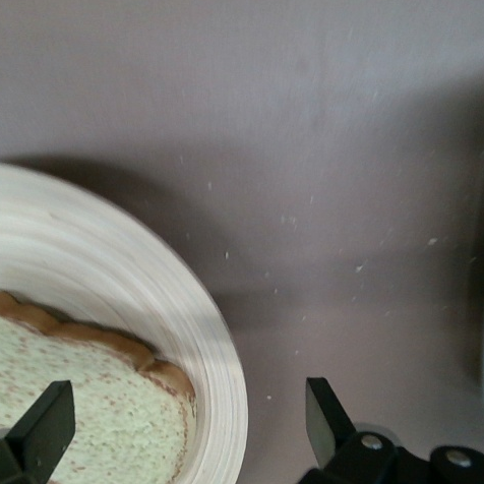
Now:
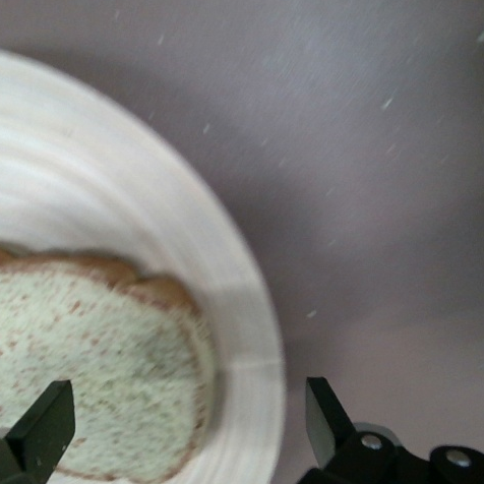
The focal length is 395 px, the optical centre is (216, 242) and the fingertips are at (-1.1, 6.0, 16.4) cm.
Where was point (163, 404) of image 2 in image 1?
[153, 455]
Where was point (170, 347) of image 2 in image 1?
[170, 420]
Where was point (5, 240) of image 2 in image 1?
[53, 306]
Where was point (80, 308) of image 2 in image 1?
[108, 378]
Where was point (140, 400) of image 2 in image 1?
[137, 449]
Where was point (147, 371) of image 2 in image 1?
[148, 431]
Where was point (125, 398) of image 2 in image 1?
[125, 445]
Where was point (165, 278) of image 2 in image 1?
[174, 365]
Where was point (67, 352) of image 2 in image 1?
[88, 405]
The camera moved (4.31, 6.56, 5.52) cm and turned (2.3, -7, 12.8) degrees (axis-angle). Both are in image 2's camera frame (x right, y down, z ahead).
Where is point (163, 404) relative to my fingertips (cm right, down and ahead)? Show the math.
In image 1: (153, 455)
Lens distortion: small
Without the rotation = (153, 455) rotated by (-2.3, 7, -12.8) degrees = (252, 478)
Shift in x = 252 − 163 = 89 px
Pixels from centre = 252 − 216 = 36 px
Depth = (focal length × move right − pixels from centre × move ahead) ÷ shift = (395 × 4.31 − 36 × 5.52) ÷ 89 = (1702.45 − 198.72) ÷ 89 = 1503.73 ÷ 89 = 16.9 cm
Right of the camera = (x − centre x) × depth ÷ focal length = (163 − 216) × 16.9 ÷ 395 = -2.3 cm
Down from the camera = (y − centre y) × depth ÷ focal length = (404 − 242) × 16.9 ÷ 395 = 6.9 cm
From the fingertips = (right, down, depth) − fingertips = (-2.3, 6.9, 16.9) − (-1.1, 6.0, 16.4) = (-1.2, 0.9, 0.5) cm
Is that point where the fingertips would close? maybe
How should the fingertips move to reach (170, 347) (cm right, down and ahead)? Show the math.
In image 1: (170, 420)
Lens distortion: small
Without the rotation = (170, 420) rotated by (-2.3, 7, -12.8) degrees = (261, 440)
Shift in y = 440 − 347 = 93 px
Pixels from centre = 440 − 242 = 198 px
Depth = (focal length × move down − pixels from centre × move ahead) ÷ shift = (395 × 6.56 − 198 × 5.52) ÷ 93 = (2591.2 − 1092.96) ÷ 93 = 1498.24 ÷ 93 = 16.1 cm
Right of the camera = (x − centre x) × depth ÷ focal length = (170 − 216) × 16.1 ÷ 395 = -1.9 cm
Down from the camera = (y − centre y) × depth ÷ focal length = (347 − 242) × 16.1 ÷ 395 = 4.3 cm
From the fingertips = (right, down, depth) − fingertips = (-1.9, 4.3, 16.1) − (-1.1, 6.0, 16.4) = (-0.8, -1.7, -0.3) cm
Is that point where the fingertips would close? maybe
